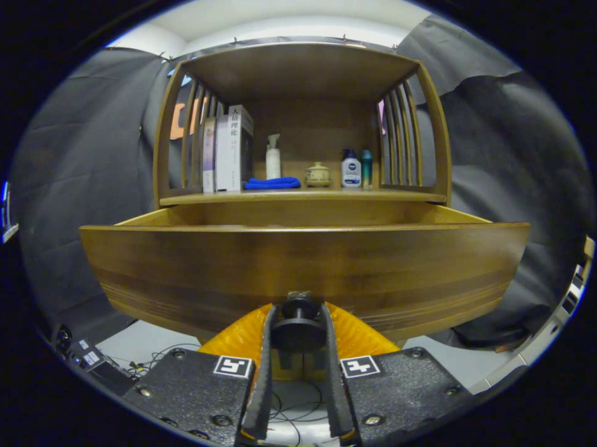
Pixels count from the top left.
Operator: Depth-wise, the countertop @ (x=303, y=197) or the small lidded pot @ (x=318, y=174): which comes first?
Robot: That's the countertop.
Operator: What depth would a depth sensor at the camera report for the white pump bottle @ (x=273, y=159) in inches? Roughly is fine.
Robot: Depth: 23 inches.
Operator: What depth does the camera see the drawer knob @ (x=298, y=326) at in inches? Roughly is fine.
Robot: It's 4 inches away.
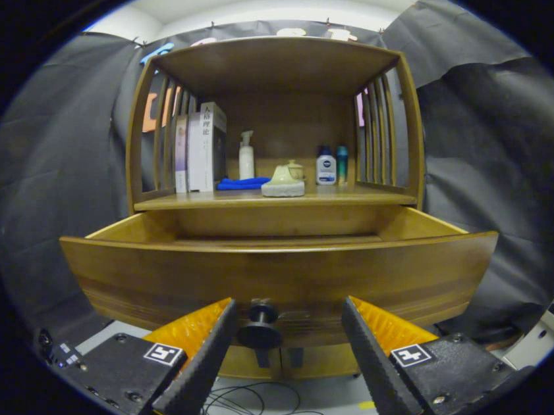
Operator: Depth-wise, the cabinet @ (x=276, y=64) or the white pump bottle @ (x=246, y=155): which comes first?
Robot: That's the cabinet.
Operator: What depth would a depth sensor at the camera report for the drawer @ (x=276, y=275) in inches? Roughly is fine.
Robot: Depth: 5 inches.
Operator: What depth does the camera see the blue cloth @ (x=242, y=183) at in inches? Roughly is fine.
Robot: It's 21 inches away.
